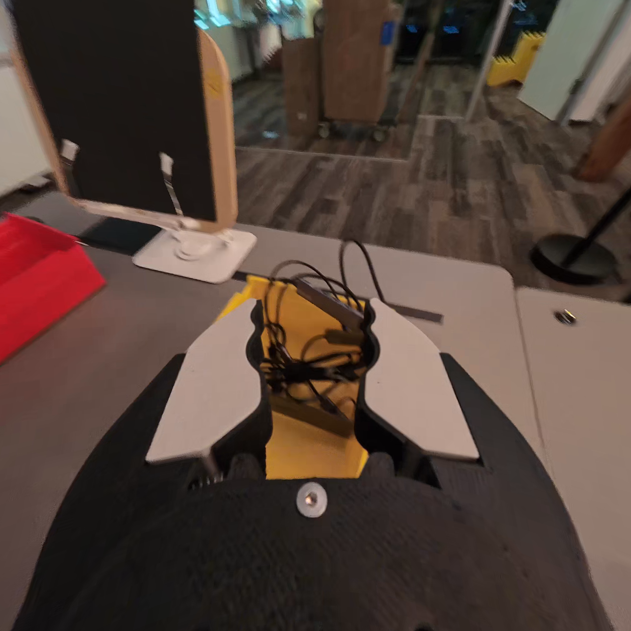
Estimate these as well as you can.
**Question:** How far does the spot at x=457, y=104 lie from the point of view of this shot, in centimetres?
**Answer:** 342.0

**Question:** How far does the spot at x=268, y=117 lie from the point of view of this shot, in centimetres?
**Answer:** 341.3

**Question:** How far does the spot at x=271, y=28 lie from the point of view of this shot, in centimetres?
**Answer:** 454.3

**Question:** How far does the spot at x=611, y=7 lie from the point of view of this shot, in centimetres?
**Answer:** 231.4

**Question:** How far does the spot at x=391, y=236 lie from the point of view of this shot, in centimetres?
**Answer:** 175.6

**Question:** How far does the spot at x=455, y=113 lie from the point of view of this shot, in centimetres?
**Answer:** 321.4

